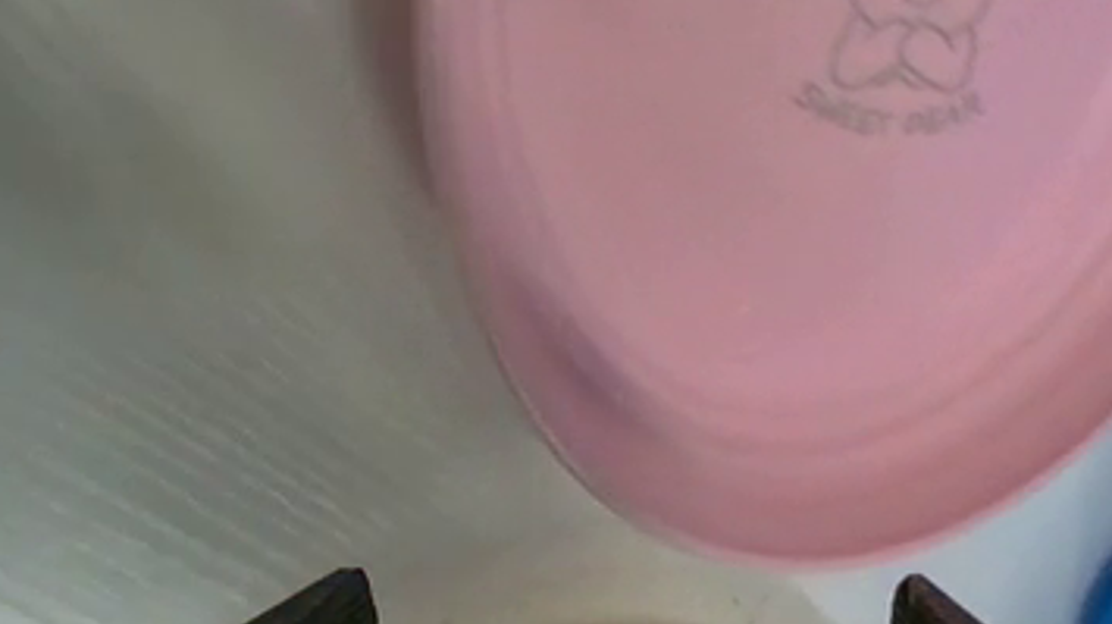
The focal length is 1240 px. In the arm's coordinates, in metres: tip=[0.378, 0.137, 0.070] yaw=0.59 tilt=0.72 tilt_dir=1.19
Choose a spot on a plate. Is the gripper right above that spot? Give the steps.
Plate: at (884, 36)
Spot straight below the gripper: (418, 413)
Error right in the image ≈ 0.089 m
Error up in the image ≈ 0.049 m
Image right, in the arm's axes = (cos(yaw), sin(yaw)) = (cos(0.59), sin(0.59)) = (0.831, 0.556)
Image up, in the arm's axes = (-sin(yaw), cos(yaw)) = (-0.556, 0.831)
Move = error right × image right + error up × image up = 0.089 × (0.831, 0.556) + 0.049 × (-0.556, 0.831) = (0.047, 0.090) m
Goal = tip + move = (0.378, 0.137) + (0.047, 0.090) = (0.425, 0.227) m
Distance to move = √(0.047² + 0.090²) = 0.102 m
Lined up (within 0.02 m)? 0.102 ≥ 0.02, so no
